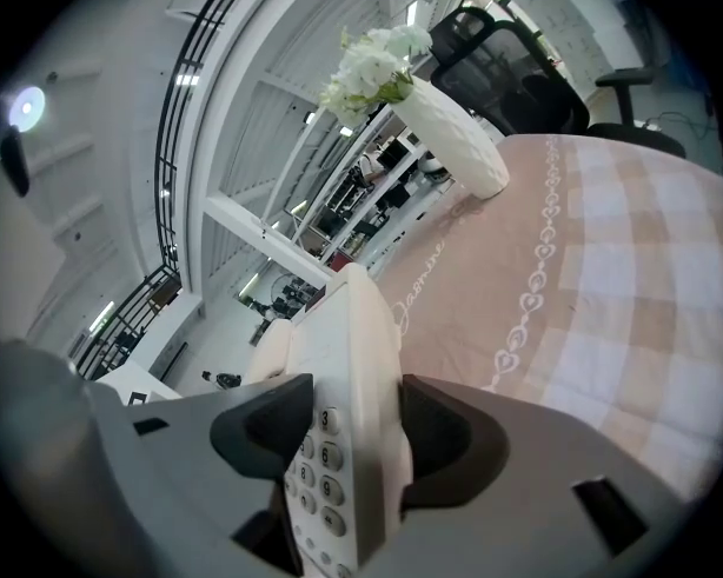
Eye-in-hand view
<question>Give me the range from the camera to point column 466, row 301. (in centimeters) Number only.</question>
<answer>16</answer>
<question>Pick the nearer of point column 477, row 313 and point column 263, row 224.</question>
<answer>point column 477, row 313</answer>
<question>Which is farther away in this picture, point column 356, row 252 or point column 485, row 272?</question>
<answer>point column 356, row 252</answer>
